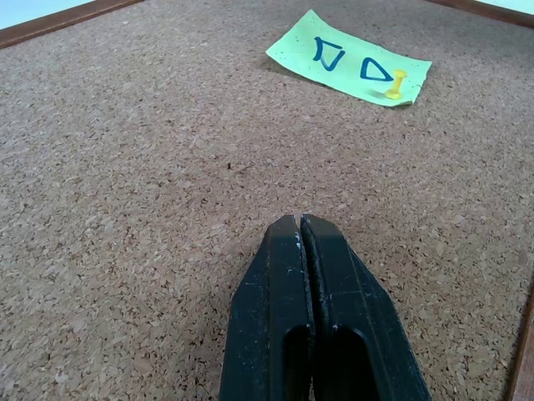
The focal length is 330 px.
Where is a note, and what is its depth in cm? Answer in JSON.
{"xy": [346, 58], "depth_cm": 17.9}
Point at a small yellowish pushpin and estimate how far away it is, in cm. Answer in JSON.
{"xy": [399, 78], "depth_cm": 16.9}
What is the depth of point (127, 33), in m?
0.189
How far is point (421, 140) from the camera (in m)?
0.139
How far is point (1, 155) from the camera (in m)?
0.125
